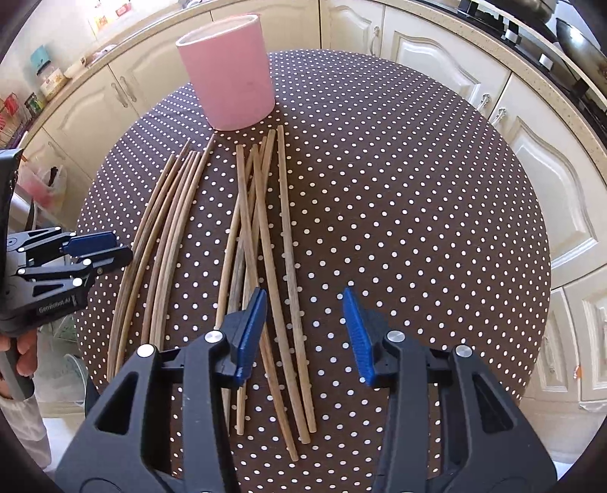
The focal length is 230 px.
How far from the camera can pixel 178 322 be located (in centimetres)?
15.6

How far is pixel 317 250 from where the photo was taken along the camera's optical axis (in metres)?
0.175

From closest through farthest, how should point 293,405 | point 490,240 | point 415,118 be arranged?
point 293,405 < point 490,240 < point 415,118

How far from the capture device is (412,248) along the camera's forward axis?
16.9cm

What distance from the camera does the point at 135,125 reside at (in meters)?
0.275

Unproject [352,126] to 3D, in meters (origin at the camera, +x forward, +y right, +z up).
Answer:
(0.225, 0.051, 0.113)

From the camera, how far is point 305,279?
0.166 metres

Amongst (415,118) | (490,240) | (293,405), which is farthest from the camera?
(415,118)

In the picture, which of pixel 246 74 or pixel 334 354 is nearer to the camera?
pixel 334 354

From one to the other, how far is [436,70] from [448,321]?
55.8cm

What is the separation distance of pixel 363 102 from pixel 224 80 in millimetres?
160

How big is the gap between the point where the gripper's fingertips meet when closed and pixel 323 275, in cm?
4.0

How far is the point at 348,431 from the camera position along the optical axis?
0.118 metres

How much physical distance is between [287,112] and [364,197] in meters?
0.137

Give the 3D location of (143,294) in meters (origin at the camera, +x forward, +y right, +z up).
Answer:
(0.168, -0.144, -0.054)

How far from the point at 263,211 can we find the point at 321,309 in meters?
0.090

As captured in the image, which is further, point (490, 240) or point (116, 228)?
point (116, 228)

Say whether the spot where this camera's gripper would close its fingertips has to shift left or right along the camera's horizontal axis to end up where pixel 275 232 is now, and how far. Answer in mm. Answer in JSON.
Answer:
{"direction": "left", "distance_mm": 24}

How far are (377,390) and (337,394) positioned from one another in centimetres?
2.9

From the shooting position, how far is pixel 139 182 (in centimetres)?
22.1

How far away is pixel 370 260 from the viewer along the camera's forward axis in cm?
16.8

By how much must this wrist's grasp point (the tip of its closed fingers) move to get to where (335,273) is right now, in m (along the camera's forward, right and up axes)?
(0.038, 0.021, 0.008)

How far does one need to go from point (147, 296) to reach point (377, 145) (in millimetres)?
256

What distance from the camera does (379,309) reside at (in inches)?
6.02

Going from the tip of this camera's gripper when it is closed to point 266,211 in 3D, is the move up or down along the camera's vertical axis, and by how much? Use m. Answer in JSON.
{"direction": "up", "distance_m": 0.055}

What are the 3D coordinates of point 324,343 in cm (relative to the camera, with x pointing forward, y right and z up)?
(14.7, 1.4, -7.5)

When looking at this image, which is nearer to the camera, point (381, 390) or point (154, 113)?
point (381, 390)
